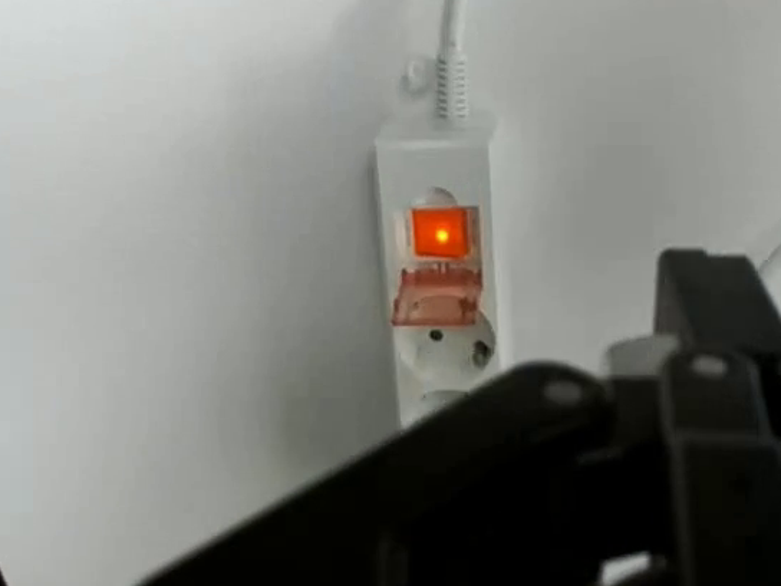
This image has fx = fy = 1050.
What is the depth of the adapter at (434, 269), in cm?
41.8
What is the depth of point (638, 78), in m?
0.426
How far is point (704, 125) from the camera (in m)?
0.431
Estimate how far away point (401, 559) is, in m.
0.094
